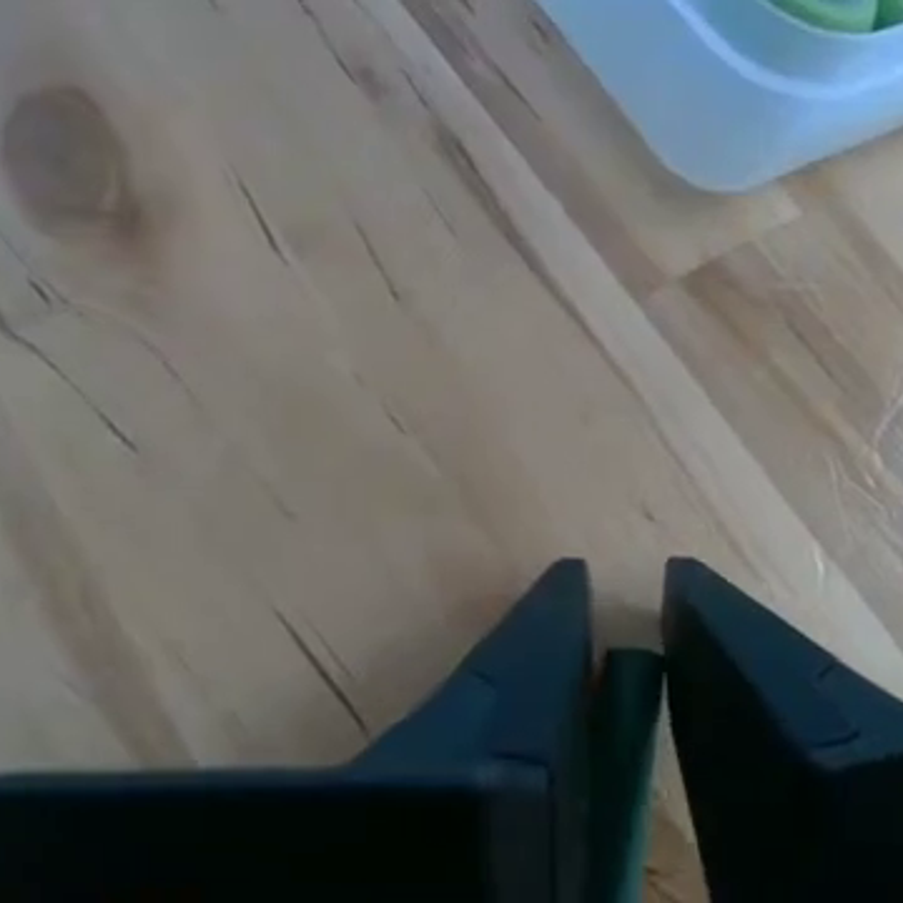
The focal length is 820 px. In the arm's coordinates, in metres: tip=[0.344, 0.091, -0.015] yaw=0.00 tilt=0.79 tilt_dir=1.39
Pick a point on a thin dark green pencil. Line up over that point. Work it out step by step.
Thin dark green pencil: pixel (625, 716)
Spot straight below the gripper: (611, 600)
Error right in the picture ≈ 0.000 m
Error up in the picture ≈ -0.017 m
Picture right, in the arm's axes = (cos(yaw), sin(yaw)) = (cos(0.00), sin(0.00)) = (1.000, 0.000)
Picture up, in the arm's axes = (-sin(yaw), cos(yaw)) = (0.000, 1.000)
Move = error right × picture right + error up × picture up = 0.000 × (1.000, 0.000) + (-0.017) × (0.000, 1.000) = (0.000, -0.017) m
New position = tip + move = (0.344, 0.091) + (0.000, -0.017) = (0.344, 0.074) m
Length of the move = √(0.000² + (-0.017)²) = 0.017 m
Lined up already (within 0.02 m)? 0.017 < 0.02, so yes
